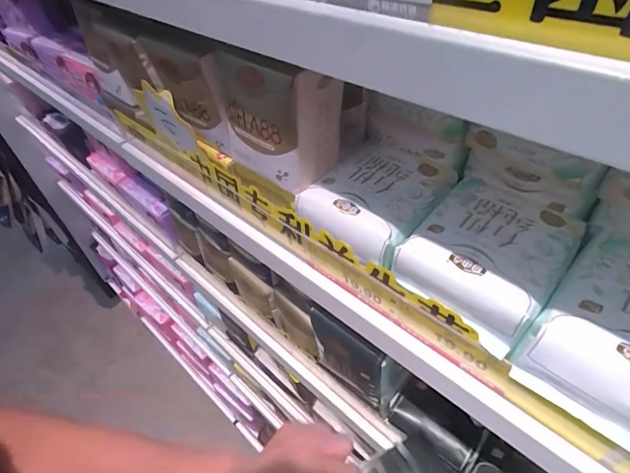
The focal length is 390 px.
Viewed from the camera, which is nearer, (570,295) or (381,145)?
(570,295)

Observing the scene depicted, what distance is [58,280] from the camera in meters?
1.856

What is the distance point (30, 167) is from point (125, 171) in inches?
32.02

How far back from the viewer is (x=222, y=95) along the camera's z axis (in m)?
0.331

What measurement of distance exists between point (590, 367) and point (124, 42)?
1.489 ft

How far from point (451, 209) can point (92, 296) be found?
6.183ft

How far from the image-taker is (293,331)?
529 mm

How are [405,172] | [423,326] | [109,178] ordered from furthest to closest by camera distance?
[109,178], [405,172], [423,326]

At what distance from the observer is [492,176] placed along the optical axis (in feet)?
1.046

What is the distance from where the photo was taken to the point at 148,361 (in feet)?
5.424

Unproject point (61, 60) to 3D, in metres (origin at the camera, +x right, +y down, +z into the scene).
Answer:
(-0.400, -0.277, 0.599)

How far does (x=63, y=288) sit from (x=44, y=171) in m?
0.790

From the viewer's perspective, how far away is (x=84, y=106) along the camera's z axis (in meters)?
0.642

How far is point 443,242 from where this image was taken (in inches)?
10.68

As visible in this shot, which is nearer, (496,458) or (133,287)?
(496,458)

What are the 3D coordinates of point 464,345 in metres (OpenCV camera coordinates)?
(0.104, 0.077, 0.277)

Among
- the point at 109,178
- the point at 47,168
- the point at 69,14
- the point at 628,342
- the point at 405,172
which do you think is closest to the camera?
the point at 628,342

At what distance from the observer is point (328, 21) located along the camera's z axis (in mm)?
185

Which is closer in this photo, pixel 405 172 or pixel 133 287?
pixel 405 172

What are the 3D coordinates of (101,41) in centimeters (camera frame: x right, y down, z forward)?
(-24.3, -22.2, 43.4)

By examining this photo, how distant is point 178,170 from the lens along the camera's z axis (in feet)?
1.587

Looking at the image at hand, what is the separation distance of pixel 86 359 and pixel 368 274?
1.845 m

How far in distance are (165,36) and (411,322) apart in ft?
1.019
